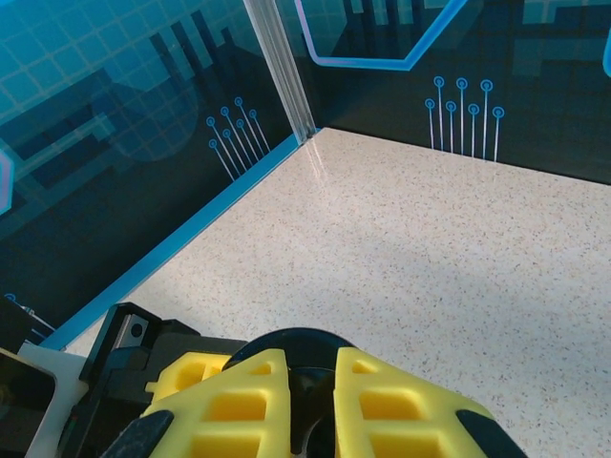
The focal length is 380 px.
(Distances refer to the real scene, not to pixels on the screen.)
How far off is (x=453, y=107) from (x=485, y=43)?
0.109 m

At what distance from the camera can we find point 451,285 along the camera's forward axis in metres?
0.461

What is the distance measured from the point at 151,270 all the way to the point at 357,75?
514mm

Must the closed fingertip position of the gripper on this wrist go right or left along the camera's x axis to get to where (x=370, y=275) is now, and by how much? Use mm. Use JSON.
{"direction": "right", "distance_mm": 86}

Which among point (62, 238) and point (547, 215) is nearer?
point (547, 215)

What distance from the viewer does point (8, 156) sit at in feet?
1.724

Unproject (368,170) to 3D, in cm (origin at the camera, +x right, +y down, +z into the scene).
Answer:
(11.2, -11.2, 67.3)

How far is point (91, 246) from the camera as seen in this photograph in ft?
2.108

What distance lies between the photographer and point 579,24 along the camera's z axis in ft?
1.340

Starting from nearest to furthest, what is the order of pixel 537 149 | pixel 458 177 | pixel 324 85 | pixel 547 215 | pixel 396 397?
pixel 396 397, pixel 547 215, pixel 537 149, pixel 458 177, pixel 324 85

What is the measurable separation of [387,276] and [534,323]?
0.576 feet

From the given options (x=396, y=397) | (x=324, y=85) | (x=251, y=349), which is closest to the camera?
(x=396, y=397)

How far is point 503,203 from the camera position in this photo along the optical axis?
527mm

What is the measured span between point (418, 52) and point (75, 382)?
59.5 cm

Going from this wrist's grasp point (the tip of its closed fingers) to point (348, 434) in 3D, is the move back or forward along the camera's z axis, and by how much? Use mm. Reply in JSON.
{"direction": "back", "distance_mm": 37}

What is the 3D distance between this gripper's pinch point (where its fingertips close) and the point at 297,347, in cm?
1.4

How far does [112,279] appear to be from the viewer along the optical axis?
0.686m

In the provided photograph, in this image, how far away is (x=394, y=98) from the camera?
65.3 centimetres

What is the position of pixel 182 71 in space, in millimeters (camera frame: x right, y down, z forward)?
(-219, -285, 654)

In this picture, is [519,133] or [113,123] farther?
[113,123]

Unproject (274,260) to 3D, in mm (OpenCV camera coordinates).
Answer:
(-51, 44, 585)

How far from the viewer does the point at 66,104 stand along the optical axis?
21.76 inches

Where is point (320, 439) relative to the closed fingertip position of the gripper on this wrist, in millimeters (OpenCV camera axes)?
(2, 17, 0)

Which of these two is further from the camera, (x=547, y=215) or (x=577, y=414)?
(x=547, y=215)

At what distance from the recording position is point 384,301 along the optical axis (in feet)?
1.557

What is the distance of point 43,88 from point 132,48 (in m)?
0.145

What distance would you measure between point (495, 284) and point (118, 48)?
639 millimetres
